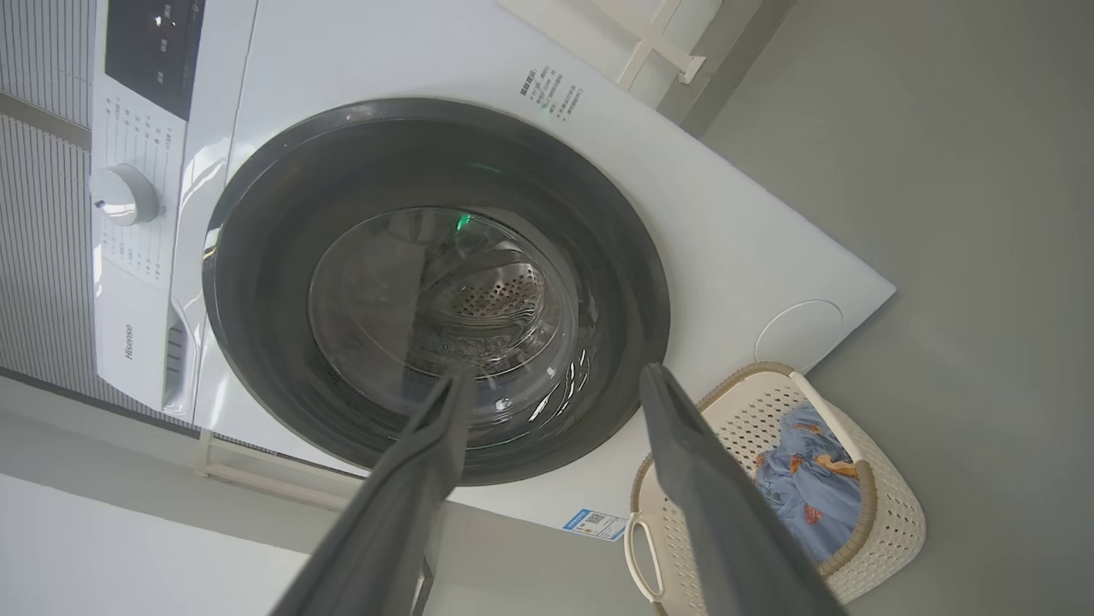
If we cropped this photo down to only its left half, would the white dial still be in it? -> yes
Should a person facing the camera turn right to look at the white dial? -> yes
